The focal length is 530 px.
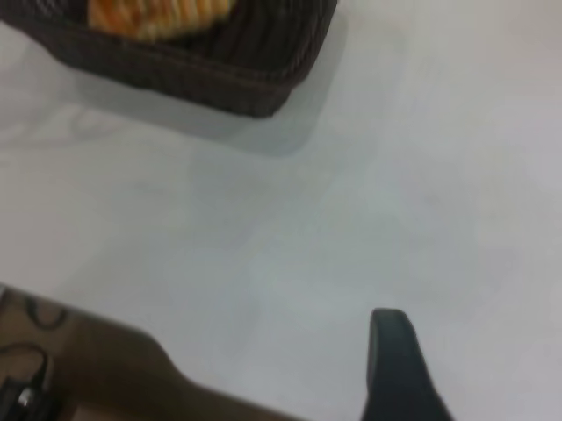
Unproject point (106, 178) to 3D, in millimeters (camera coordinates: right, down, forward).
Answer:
(-156, -34, 493)

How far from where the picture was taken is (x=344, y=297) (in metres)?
0.44

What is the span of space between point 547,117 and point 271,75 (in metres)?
0.28

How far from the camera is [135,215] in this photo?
47.6cm

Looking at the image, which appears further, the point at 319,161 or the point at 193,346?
the point at 319,161

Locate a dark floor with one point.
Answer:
(104, 368)

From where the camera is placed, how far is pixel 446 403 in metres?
0.40

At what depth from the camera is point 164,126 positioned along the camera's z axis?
517mm

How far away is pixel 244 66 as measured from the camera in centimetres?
54.2

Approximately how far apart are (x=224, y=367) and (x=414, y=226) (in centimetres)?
20.1

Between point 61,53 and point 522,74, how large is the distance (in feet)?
1.48

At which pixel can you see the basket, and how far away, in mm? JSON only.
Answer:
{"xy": [229, 70], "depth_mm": 419}

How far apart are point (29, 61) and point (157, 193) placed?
21.2cm

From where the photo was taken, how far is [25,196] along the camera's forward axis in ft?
1.59

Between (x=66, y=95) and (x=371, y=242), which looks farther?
(x=66, y=95)

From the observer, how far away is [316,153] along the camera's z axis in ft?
1.65

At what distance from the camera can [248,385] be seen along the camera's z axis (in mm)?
411

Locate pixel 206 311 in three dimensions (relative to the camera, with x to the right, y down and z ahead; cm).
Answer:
(-5.7, 7.9, 43.6)

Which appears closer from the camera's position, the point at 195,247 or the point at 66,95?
the point at 195,247
